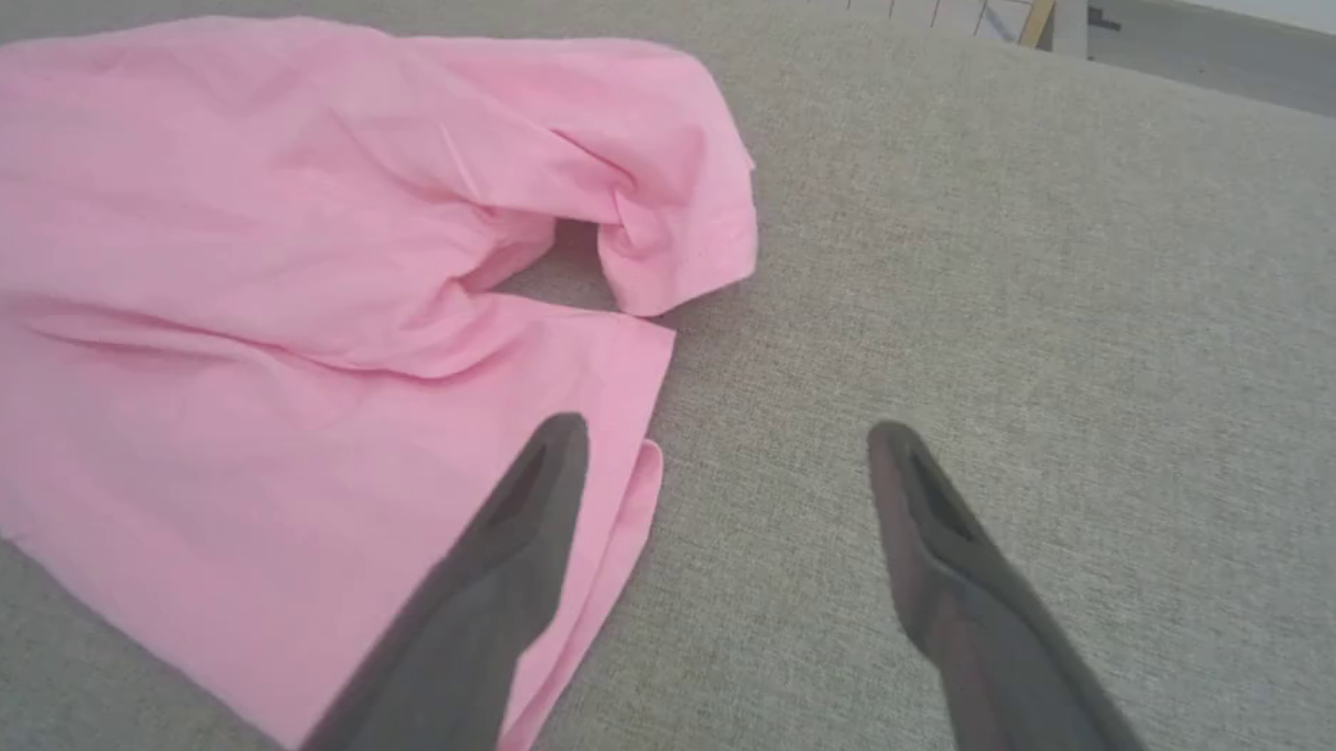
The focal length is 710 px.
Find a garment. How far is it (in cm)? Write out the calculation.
Pixel: (153, 238)
Edges: (134, 636), (315, 22)
Span in the image = sqrt((315 - 134)**2 + (636 - 22)**2) = 640 px
Physical span ~ 18.7 cm
Distance from the camera = focal length * physical span / span in the image = 710 * 18.7 / 640 = 20.7 cm
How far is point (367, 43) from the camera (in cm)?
21.8
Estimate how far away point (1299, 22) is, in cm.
80.0
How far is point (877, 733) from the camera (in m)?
0.16
